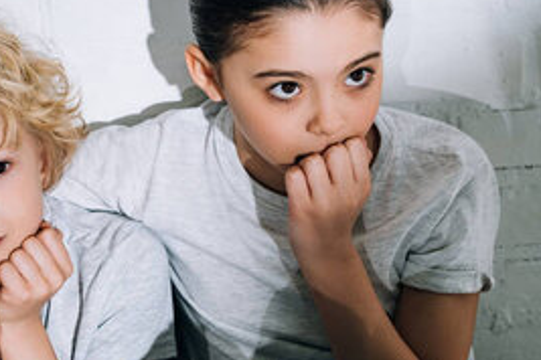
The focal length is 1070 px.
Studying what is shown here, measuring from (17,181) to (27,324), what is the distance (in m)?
0.15

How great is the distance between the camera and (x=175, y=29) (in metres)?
1.15

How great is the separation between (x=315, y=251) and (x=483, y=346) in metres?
0.38

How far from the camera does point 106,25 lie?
1144mm

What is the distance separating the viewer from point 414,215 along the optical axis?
1056 millimetres

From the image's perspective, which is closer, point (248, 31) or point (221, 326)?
point (248, 31)

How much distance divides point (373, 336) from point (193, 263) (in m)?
0.23

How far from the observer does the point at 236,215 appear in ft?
3.67

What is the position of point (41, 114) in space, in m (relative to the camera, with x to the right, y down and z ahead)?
(-0.22, -0.06, 1.04)

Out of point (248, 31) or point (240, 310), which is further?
point (240, 310)

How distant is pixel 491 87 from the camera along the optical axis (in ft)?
3.90

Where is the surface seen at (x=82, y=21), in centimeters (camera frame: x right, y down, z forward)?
(-20, -17, 114)

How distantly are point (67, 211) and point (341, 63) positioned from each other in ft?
1.16

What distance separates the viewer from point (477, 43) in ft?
3.83

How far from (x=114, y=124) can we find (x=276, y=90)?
0.93 ft

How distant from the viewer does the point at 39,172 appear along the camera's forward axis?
3.50ft

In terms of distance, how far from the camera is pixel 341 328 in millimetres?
1026

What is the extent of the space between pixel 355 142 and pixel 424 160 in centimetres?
11

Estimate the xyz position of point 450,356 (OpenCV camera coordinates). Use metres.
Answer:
(0.18, 0.18, 1.07)

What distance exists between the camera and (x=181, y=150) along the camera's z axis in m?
1.12
